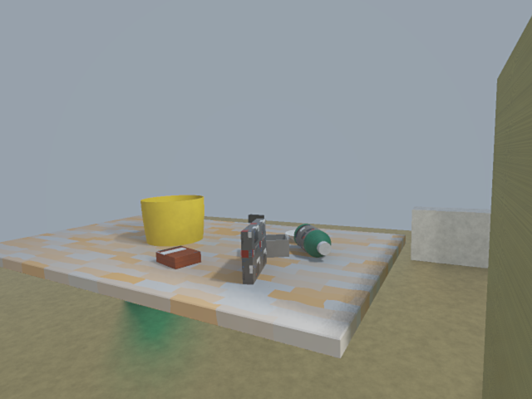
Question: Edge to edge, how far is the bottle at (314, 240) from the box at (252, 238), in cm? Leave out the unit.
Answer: 9.8

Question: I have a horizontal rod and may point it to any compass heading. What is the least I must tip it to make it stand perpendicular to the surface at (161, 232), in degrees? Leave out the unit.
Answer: 6

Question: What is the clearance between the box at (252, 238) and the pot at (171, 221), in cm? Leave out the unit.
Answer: 28.7

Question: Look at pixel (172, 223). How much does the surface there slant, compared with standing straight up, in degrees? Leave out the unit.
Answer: 4

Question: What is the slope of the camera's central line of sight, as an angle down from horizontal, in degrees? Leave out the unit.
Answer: 7

